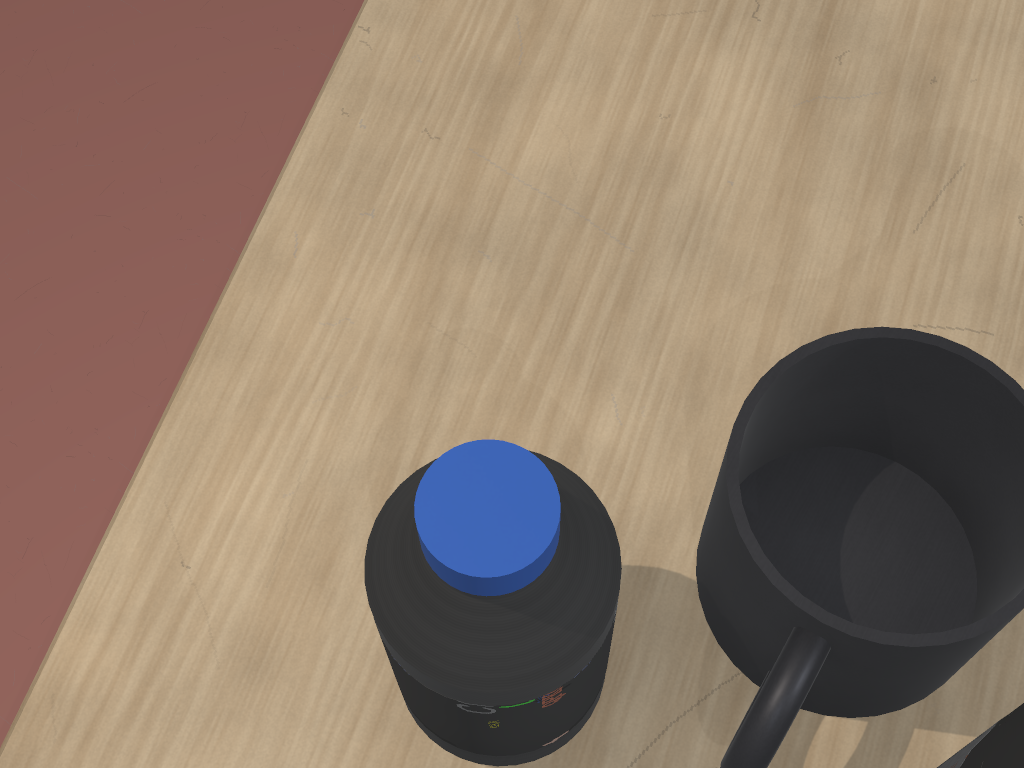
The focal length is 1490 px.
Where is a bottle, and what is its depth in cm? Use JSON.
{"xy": [495, 600], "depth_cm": 31.4}
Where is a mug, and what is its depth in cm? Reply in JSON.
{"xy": [863, 528], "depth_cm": 43.0}
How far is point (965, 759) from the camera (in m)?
0.254
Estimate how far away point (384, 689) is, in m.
0.417
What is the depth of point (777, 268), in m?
0.471
